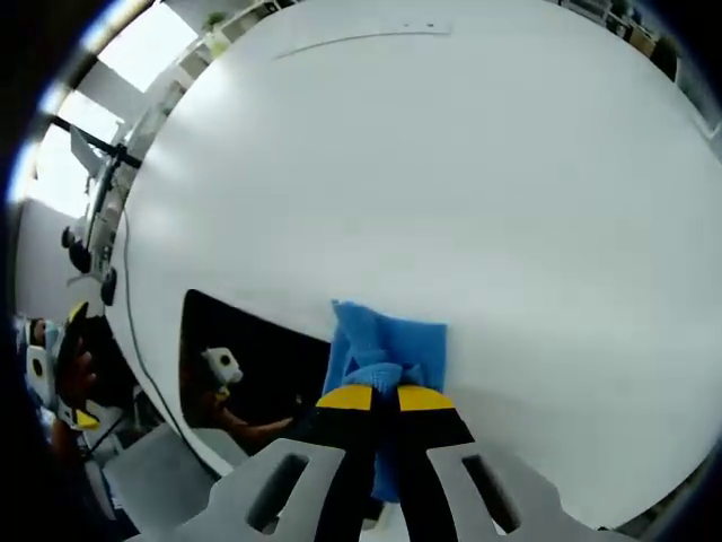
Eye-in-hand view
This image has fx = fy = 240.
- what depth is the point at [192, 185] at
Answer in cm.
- 21.7 cm.
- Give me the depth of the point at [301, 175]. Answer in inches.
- 6.7 in.
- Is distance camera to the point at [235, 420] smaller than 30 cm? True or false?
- True.
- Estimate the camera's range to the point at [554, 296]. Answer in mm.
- 115 mm.
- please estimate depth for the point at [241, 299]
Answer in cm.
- 16.5 cm.
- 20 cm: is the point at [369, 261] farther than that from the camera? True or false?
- False.
